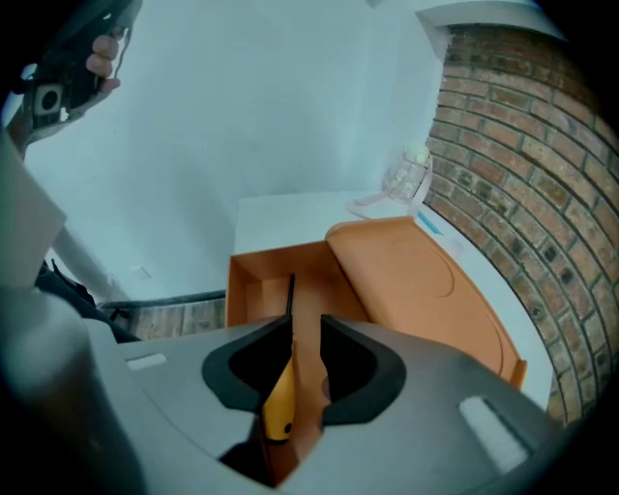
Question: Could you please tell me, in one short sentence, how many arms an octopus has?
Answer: An octopus has eight arms.

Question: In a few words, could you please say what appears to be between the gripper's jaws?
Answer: A yellow-handled tool with a dark shaft

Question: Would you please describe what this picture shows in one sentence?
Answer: A wrist-style camera view shows a gripper in front of an open orange-brown box on a white surface, with a yellow-handled tool between the jaws, a plain pale wall behind and a brick wall to the right.

Question: From the camera's viewpoint, is pixel (191, 293) closer in than pixel (308, 367)? (yes/no)
Answer: no

Question: Who's farther from the camera here, pixel (205, 301) or the container seen at (416, 280)?
Answer: pixel (205, 301)

Question: Length of the straight line joining pixel (208, 134) and the container seen at (416, 280) (meters)?
Answer: about 0.629 metres

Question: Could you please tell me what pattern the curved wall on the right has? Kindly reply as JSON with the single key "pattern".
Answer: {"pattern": "brick"}

